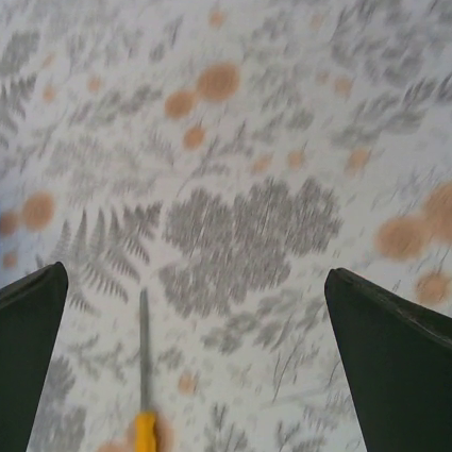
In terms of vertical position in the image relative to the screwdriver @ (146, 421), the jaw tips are further up.
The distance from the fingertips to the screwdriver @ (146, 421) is 0.22 meters.
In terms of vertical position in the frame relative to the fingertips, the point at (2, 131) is further up.
